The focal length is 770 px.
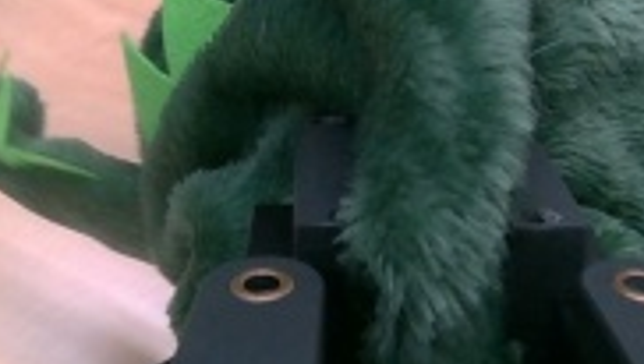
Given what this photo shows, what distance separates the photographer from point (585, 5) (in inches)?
3.88

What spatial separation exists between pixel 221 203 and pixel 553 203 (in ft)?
0.160

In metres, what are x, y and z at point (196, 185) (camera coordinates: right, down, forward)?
(-0.019, 0.000, 0.118)

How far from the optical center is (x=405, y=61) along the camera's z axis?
0.280 ft

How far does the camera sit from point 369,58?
92 mm

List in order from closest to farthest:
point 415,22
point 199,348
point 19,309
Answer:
1. point 199,348
2. point 415,22
3. point 19,309

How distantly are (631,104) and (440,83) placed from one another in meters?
0.030

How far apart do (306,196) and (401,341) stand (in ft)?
0.063

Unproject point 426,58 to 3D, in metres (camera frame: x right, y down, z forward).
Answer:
(0.012, -0.014, 0.084)

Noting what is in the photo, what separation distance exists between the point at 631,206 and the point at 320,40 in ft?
0.147

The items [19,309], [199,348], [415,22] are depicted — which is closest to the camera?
[199,348]

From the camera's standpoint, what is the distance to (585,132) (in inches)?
3.80

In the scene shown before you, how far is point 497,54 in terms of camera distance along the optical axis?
0.081 metres

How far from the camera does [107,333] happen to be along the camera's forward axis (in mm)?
223

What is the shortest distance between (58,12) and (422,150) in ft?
0.866

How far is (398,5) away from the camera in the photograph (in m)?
0.088

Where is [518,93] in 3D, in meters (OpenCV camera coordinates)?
(0.021, -0.009, 0.080)

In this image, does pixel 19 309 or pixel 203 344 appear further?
pixel 19 309

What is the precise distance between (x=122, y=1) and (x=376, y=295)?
0.864ft

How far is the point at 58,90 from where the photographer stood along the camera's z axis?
0.282 m

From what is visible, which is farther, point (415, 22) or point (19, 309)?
point (19, 309)

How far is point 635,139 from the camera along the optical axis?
0.095 meters
